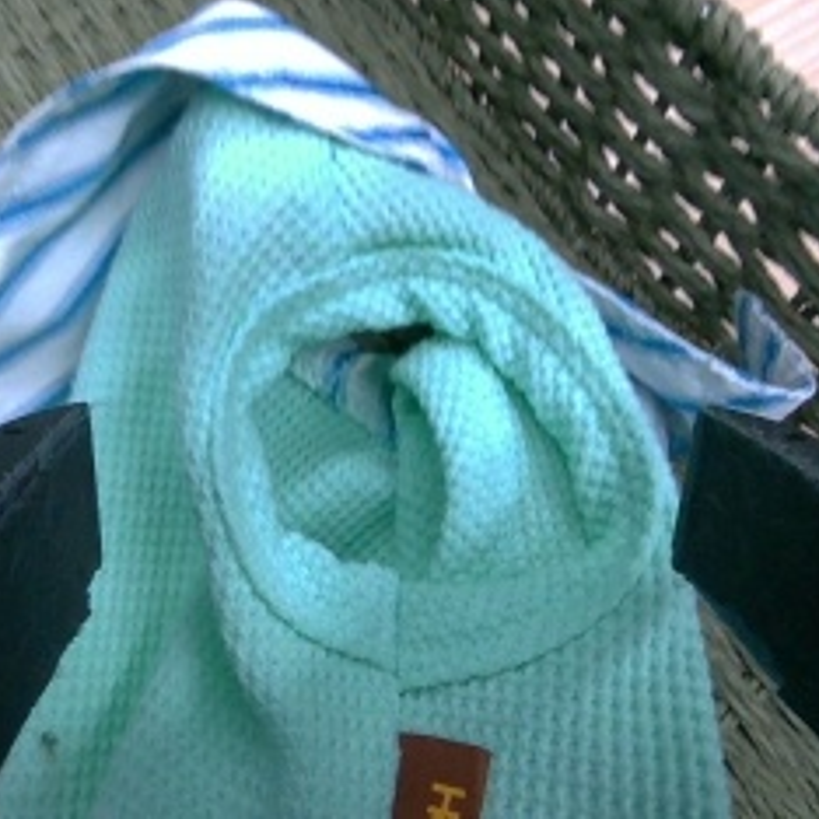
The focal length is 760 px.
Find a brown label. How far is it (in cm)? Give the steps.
Pixel: (442, 764)
Edges: (400, 776), (484, 783)
Size in the image = sqrt((484 - 400)**2 + (783 - 776)**2) = 84 px
Actual size ~ 1.3 cm
Distance = focal length * actual size / size in the image = 760 * 1.3 / 84 = 11.8 cm
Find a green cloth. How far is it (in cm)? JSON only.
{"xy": [365, 586], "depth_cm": 13.2}
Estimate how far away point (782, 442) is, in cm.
8.2
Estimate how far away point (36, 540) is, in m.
0.081
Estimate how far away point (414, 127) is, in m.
0.134
